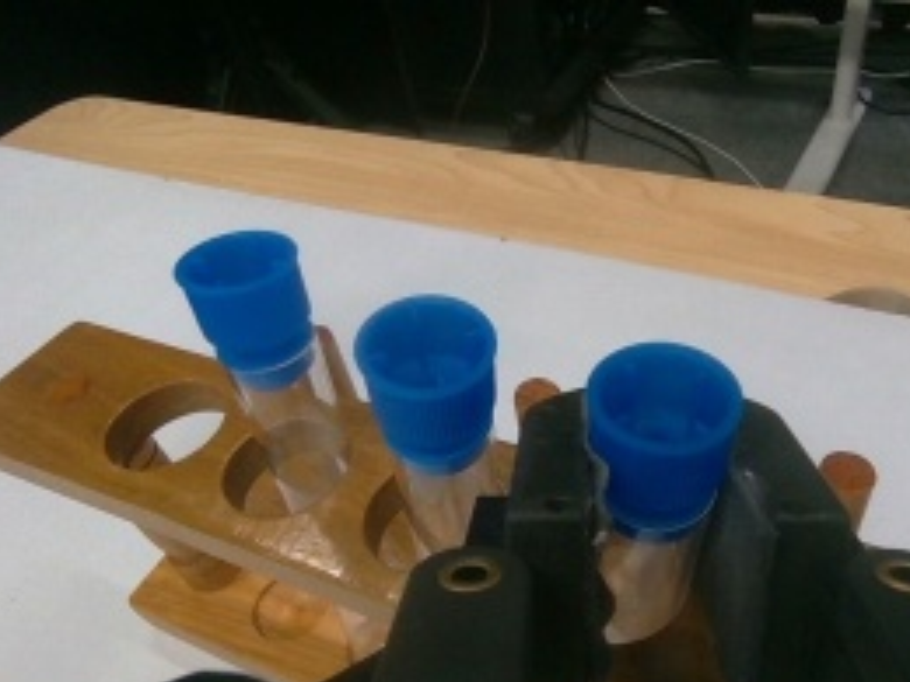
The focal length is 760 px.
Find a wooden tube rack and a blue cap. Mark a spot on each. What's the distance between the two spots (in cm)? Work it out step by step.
Wooden tube rack: pixel (57, 428), depth ≈ 14.5 cm
Blue cap: pixel (428, 341), depth ≈ 9.1 cm
Offset across the image ≈ 8.2 cm
Depth offset = 14.5 - 9.1 = 5.4 cm
Distance = √(offset across the image² + depth offset²) = √(8.2² + 5.4²) = 9.8 cm
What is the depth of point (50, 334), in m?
0.310
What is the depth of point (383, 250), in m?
0.325
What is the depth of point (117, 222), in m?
0.364
